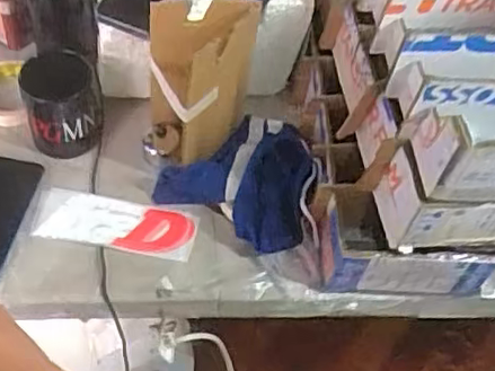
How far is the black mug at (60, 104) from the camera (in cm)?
79.6
